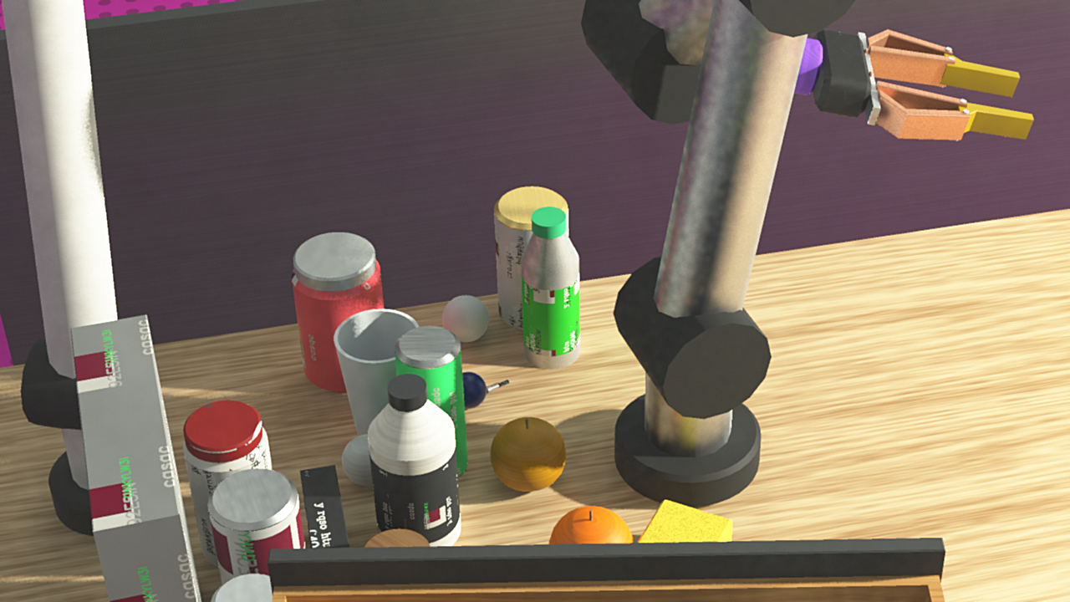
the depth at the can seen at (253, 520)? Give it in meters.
1.35
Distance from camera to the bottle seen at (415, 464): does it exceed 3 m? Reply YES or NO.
NO.
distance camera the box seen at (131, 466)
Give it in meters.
1.18
